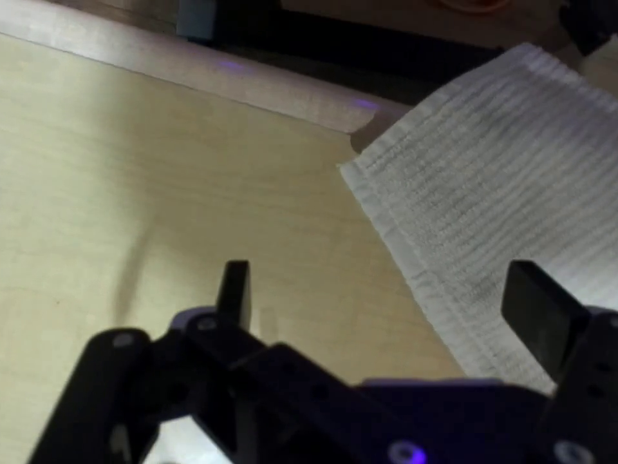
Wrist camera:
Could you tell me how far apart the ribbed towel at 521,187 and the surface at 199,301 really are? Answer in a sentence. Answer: It comes to 0.189 m.
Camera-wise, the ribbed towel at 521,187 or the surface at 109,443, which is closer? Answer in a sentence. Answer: That's the surface at 109,443.
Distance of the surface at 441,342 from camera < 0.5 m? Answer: Yes.
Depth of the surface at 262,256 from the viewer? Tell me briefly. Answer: About 0.275 m.
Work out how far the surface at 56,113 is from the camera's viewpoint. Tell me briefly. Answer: Roughly 0.268 m from the viewpoint.
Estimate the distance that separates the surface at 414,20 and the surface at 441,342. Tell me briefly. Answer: Close to 0.890 m.
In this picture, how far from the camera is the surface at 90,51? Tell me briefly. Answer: Estimated at 0.264 m.
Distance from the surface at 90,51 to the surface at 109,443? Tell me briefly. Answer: Best guess: 0.247 m.
